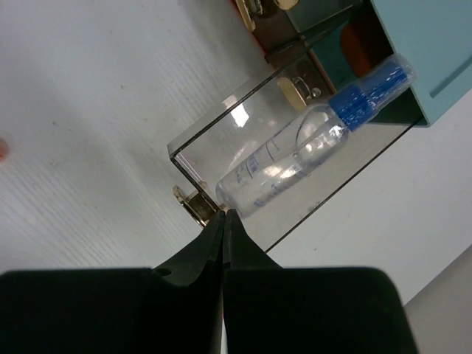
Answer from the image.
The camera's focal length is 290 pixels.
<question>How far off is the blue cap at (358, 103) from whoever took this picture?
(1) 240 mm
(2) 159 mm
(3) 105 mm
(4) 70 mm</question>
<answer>(2)</answer>
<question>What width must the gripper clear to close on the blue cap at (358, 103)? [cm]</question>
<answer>1.9 cm</answer>
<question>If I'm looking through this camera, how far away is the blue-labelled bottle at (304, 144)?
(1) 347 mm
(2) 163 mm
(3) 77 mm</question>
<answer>(2)</answer>
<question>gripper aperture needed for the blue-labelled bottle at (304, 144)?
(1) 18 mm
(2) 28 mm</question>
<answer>(2)</answer>
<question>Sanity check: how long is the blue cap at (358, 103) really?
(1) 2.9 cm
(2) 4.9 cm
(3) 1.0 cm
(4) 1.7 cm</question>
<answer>(2)</answer>
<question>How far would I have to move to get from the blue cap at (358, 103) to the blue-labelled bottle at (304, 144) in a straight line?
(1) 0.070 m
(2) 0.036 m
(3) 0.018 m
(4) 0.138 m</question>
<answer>(2)</answer>
